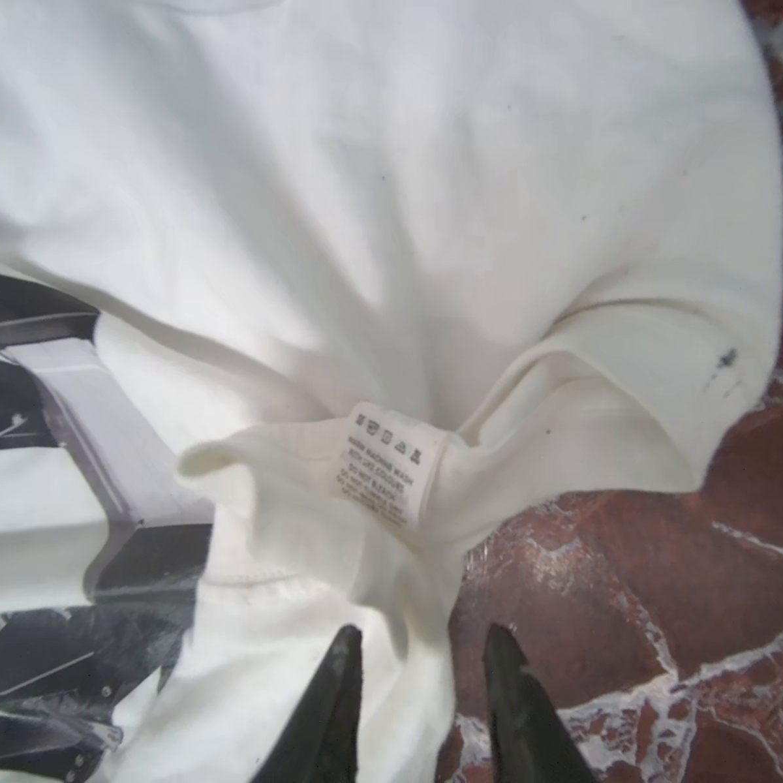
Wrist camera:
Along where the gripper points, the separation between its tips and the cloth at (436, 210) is 0.07 meters.
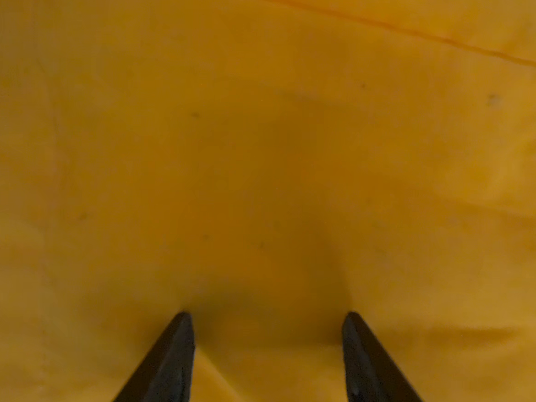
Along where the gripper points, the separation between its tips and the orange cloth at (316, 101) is 0.02 meters.
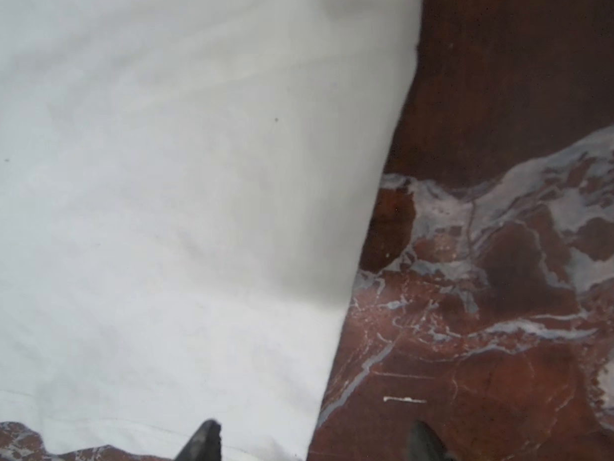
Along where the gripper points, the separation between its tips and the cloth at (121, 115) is 0.05 meters.
